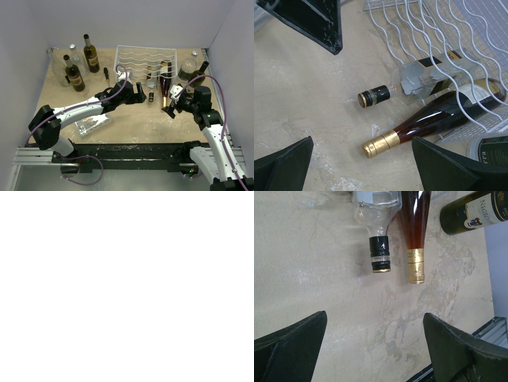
fingertips to the dark green labelled bottle at (499,153), forward component along the approach axis only?
a. 7.4 cm b. 1.6 cm c. 3.4 cm
a

What's the horizontal offset of the dark green labelled bottle at (499,153) from the tool tip in this view?
a. left 24.8 cm b. right 24.8 cm
b

